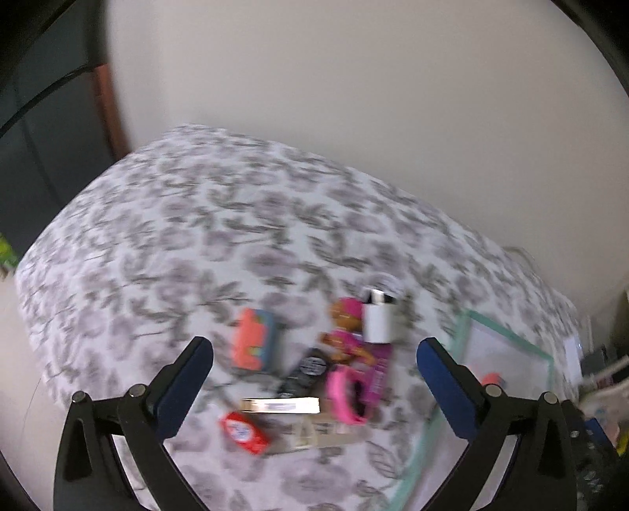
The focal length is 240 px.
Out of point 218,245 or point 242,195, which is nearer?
point 218,245

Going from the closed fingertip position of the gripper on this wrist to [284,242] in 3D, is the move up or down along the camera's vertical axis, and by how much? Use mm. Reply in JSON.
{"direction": "up", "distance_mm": 75}

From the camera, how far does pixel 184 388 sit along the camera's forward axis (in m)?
0.078

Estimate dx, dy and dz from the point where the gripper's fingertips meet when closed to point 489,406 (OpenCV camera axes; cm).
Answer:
(5.9, 1.1, -7.5)

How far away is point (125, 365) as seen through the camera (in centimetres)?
21.8

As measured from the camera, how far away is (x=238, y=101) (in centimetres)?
51.3

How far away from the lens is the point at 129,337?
239 millimetres

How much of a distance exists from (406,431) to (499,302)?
0.893 ft

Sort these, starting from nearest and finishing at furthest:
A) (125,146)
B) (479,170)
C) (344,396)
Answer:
(344,396), (479,170), (125,146)

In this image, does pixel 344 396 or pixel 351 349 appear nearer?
pixel 344 396

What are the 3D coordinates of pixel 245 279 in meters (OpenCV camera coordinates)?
(-0.090, 0.011, 0.309)

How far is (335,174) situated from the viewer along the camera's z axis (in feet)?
1.504

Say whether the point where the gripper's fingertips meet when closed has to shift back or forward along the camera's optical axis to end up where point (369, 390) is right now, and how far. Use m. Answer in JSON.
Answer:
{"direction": "forward", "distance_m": 0.091}

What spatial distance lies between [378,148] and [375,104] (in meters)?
0.099

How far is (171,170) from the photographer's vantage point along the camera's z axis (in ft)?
1.436

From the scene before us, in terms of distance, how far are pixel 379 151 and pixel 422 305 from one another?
1.093 feet

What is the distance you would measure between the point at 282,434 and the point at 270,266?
212mm

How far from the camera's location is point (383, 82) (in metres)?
0.343

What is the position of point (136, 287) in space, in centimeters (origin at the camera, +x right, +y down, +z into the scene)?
(-25.5, 2.4, 27.9)

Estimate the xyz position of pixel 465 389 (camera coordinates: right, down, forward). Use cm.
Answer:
(5.5, 4.3, 6.7)

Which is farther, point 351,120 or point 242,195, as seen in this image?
point 351,120

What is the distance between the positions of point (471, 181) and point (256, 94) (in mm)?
542

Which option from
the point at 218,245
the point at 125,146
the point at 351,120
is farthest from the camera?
the point at 125,146

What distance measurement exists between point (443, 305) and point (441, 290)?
1.01 inches

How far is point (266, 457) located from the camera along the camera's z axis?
19.1cm

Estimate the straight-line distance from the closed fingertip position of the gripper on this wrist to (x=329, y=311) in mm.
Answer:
167

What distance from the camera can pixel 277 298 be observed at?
0.299m
